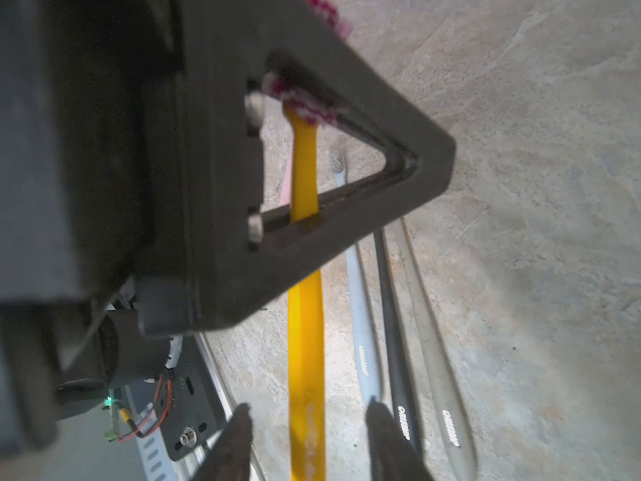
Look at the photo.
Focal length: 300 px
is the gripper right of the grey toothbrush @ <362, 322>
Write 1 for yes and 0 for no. 0
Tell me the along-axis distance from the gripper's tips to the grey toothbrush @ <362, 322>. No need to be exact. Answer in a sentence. The along-axis distance from the fingertips to the grey toothbrush @ <362, 322> works out to 113 millimeters.
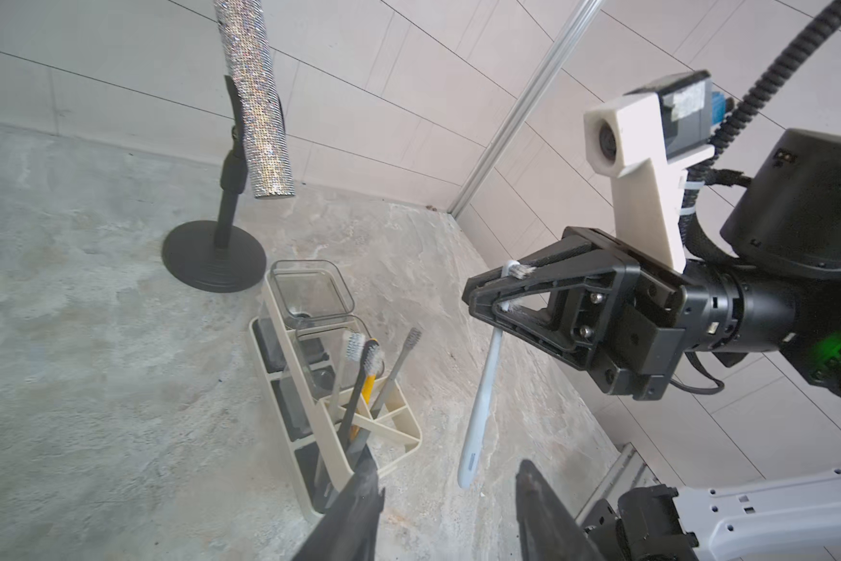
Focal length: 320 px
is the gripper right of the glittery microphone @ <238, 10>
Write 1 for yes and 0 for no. 1
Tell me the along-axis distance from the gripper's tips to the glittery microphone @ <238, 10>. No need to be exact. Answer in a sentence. The along-axis distance from the fingertips to the glittery microphone @ <238, 10> works out to 286 millimeters.
